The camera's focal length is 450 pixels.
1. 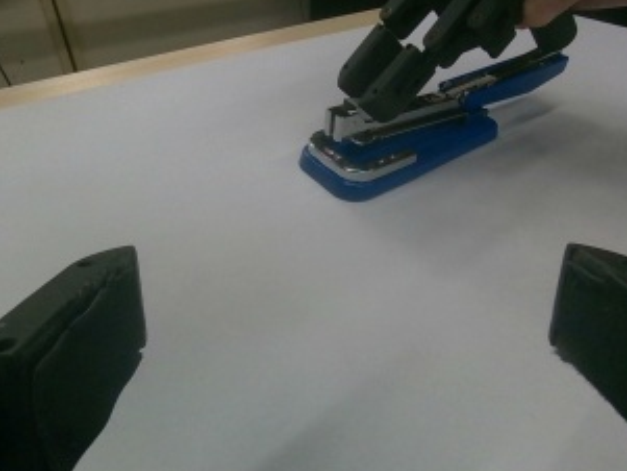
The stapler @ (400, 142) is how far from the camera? 26.6cm
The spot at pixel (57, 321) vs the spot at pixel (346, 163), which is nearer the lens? the spot at pixel (57, 321)
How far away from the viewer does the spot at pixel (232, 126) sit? 31.0cm
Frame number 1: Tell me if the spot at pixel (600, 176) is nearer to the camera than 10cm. no
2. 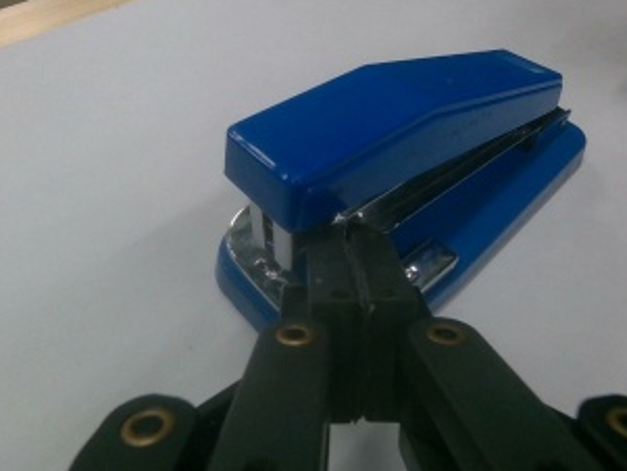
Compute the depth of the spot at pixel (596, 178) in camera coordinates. 16.3cm
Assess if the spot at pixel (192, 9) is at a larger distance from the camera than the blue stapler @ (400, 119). yes
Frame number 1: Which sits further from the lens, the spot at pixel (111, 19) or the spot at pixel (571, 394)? the spot at pixel (111, 19)
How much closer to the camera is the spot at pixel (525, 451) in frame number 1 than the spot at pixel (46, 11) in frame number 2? 13.7cm
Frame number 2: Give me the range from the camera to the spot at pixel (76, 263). 13.8cm
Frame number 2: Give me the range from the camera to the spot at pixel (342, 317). 7.3cm
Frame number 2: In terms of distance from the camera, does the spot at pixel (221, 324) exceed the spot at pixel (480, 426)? yes
